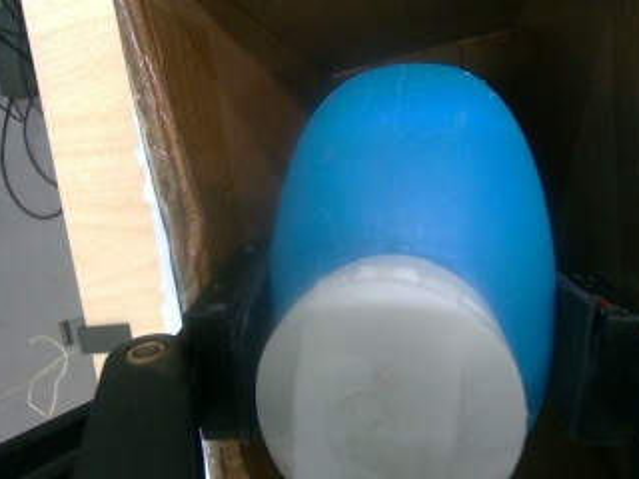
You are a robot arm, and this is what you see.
range to the blue rounded container at (410,218):
0.07 m
depth at the point at (248,198):
0.11 m
the point at (456,146) observed depth:
0.07 m
the point at (622,310) vs the open cardboard box at (180,150) nearer camera:
the point at (622,310)
